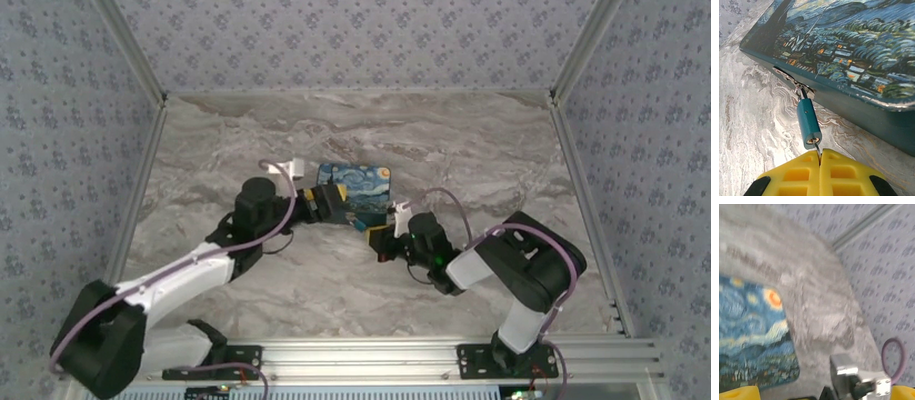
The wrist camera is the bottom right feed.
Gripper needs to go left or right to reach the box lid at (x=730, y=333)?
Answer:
Left.
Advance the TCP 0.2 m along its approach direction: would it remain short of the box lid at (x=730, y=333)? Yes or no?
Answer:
No.
